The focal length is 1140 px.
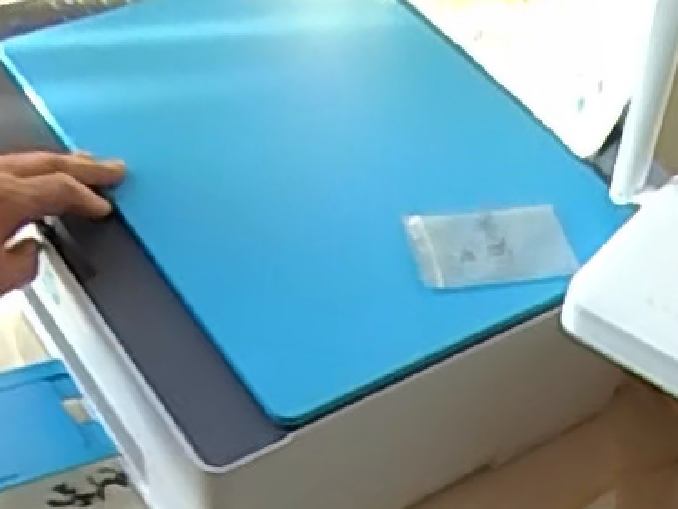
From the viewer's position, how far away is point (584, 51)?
3.200ft

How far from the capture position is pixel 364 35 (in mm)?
807

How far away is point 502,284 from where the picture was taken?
2.086 feet

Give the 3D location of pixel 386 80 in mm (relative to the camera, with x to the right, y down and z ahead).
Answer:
(32, -114, 775)

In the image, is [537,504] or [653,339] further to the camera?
[537,504]

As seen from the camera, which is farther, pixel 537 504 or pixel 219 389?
pixel 537 504

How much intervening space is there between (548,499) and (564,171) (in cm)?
20.7

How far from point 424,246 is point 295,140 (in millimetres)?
139

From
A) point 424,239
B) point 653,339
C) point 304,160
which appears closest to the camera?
point 653,339

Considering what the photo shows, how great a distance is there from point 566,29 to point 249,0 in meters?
0.28

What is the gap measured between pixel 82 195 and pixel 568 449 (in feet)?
1.13

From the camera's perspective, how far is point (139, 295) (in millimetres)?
625

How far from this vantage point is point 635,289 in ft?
1.95

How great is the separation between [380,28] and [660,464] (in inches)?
13.94

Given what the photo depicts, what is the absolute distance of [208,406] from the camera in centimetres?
57.3

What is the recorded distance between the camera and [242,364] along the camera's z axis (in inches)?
23.05

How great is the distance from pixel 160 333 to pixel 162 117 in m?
0.20

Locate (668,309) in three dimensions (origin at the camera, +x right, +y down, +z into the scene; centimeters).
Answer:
(17.0, 2.9, 58.1)

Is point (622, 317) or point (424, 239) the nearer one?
point (622, 317)

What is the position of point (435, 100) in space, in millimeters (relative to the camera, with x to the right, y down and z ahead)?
(64, -100, 763)

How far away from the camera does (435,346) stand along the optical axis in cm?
59.4

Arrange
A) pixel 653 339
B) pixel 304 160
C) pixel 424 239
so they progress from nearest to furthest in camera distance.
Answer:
pixel 653 339, pixel 424 239, pixel 304 160

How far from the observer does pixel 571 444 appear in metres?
0.73
